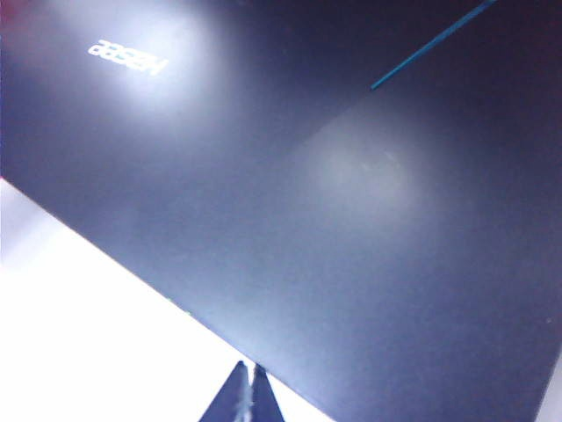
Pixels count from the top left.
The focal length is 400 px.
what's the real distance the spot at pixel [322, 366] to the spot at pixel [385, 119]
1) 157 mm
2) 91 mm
2
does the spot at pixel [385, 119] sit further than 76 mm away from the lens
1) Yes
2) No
1
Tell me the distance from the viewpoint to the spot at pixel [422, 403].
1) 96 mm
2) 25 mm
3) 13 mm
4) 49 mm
1
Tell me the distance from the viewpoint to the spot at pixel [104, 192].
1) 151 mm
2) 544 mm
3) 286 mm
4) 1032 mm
1
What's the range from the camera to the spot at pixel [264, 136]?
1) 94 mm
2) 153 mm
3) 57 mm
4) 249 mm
2
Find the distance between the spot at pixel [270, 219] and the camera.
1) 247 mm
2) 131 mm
2
